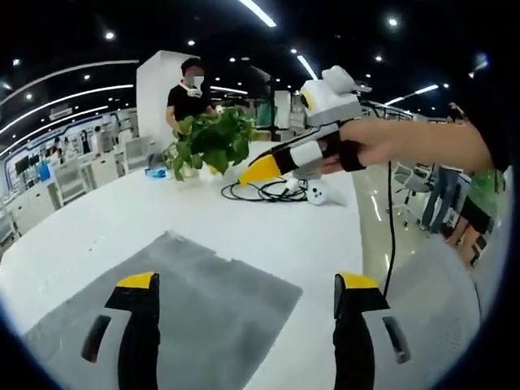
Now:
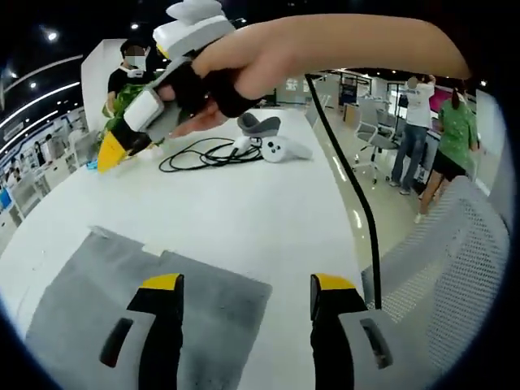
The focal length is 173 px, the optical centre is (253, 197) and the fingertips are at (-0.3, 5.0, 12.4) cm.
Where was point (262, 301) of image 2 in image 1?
[294, 298]
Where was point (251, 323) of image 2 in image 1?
[284, 311]
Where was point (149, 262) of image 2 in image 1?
[220, 265]
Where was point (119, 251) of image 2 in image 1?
[192, 253]
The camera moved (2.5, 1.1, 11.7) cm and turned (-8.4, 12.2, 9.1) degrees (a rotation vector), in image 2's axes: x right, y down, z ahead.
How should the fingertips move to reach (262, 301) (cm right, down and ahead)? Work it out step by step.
In image 1: (294, 298)
Lens distortion: too large to triangulate
Estimated depth ≈ 15.6 cm
Right of the camera ≈ 0.9 cm
Down from the camera ≈ 10.7 cm
Offset = (right, down, depth) − fingertips = (0.9, 10.7, 15.6) − (-0.3, 5.0, 12.4) = (1.2, 5.7, 3.2) cm
Is that point where the fingertips would close? no
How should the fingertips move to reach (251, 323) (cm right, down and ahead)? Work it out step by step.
In image 1: (284, 311)
Lens distortion: noticeable, but triangulation still works here
With the camera's turn undone = (284, 311) rotated by (8.4, -12.2, -9.1) degrees = (260, 273)
Parallax in y = 273 − 323 = -50 px
Pixels from centre = 273 − 197 = 76 px
Depth = (focal length × move down − pixels from centre × move ahead) ÷ parallax = (173 × 1.1 − 76 × 11.7) ÷ (-50) = (190.3 − 889.2) ÷ (-50) = -698.9 ÷ (-50) = 14.0 cm
Right of the camera ≈ -0.2 cm
Down from the camera ≈ 12.7 cm
Offset = (right, down, depth) − fingertips = (-0.2, 12.7, 14.0) − (-0.3, 5.0, 12.4) = (0.1, 7.7, 1.6) cm
Is that point where the fingertips would close? no
